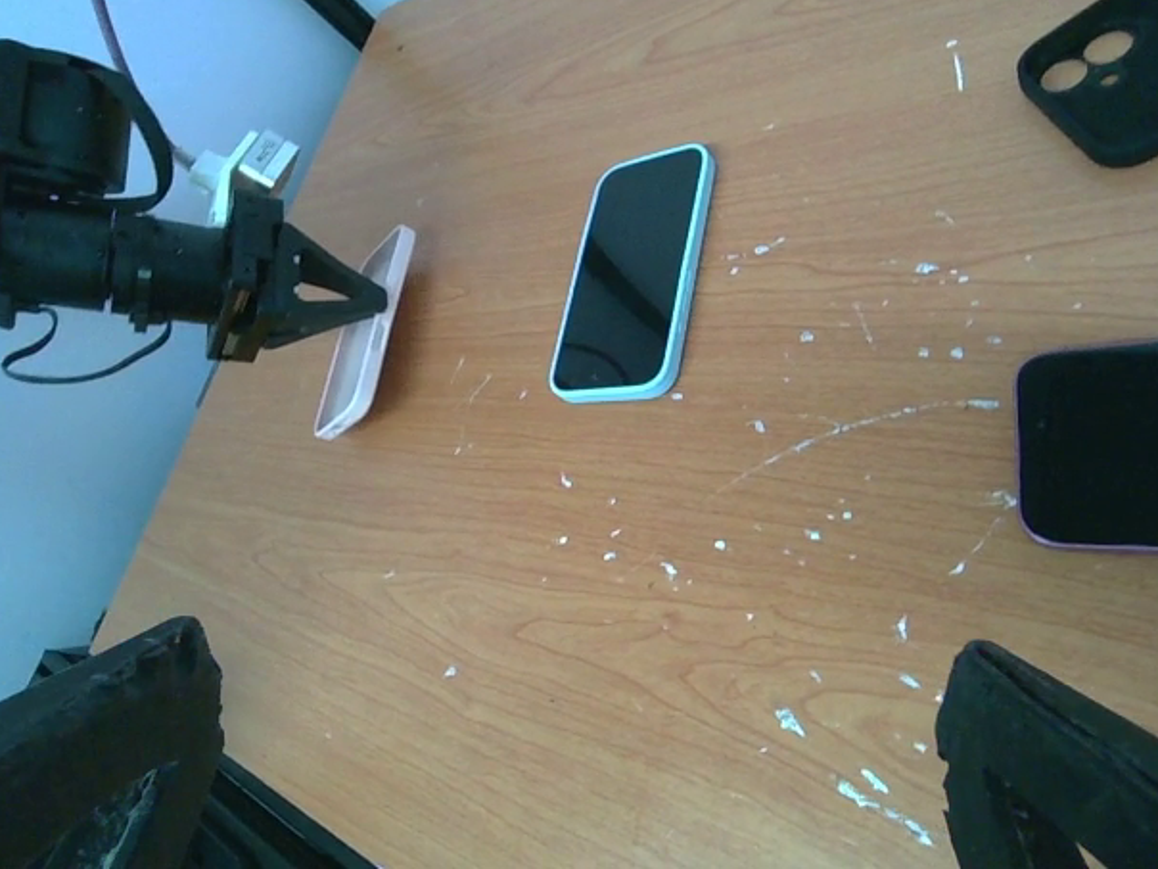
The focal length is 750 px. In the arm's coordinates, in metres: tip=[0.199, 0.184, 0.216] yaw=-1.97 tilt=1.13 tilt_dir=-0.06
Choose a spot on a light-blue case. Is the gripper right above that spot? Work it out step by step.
Light-blue case: pixel (643, 390)
Where the gripper would land: (956, 773)
Offset right in the picture ~ -0.100 m
Offset up in the picture ~ 0.174 m
Picture right, in the arm's axes = (cos(yaw), sin(yaw)) = (cos(-1.97), sin(-1.97)) = (-0.389, -0.921)
Picture up, in the arm's axes = (-sin(yaw), cos(yaw)) = (0.921, -0.389)
Move = offset right * picture right + offset up * picture up = -0.100 * (-0.389, -0.921) + 0.174 * (0.921, -0.389) = (0.199, 0.024) m
Goal = tip + move = (0.199, 0.184) + (0.199, 0.024) = (0.398, 0.208) m
Length of the move = sqrt(0.199**2 + 0.024**2) = 0.200 m
Lined up (within 0.02 m)? 0.200 >= 0.02, so no
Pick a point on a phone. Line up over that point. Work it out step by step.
Phone: pixel (635, 273)
Where the gripper would land: (956, 773)
Offset right in the picture ~ -0.099 m
Offset up in the picture ~ 0.246 m
Picture right, in the arm's axes = (cos(yaw), sin(yaw)) = (cos(-1.97), sin(-1.97)) = (-0.389, -0.921)
Picture up, in the arm's axes = (-sin(yaw), cos(yaw)) = (0.921, -0.389)
Move = offset right * picture right + offset up * picture up = -0.099 * (-0.389, -0.921) + 0.246 * (0.921, -0.389) = (0.265, -0.005) m
Goal = tip + move = (0.199, 0.184) + (0.265, -0.005) = (0.464, 0.179) m
Length of the move = sqrt(0.265**2 + (-0.005)**2) = 0.265 m
Lined up to begin with (within 0.02 m)? 0.265 >= 0.02, so no
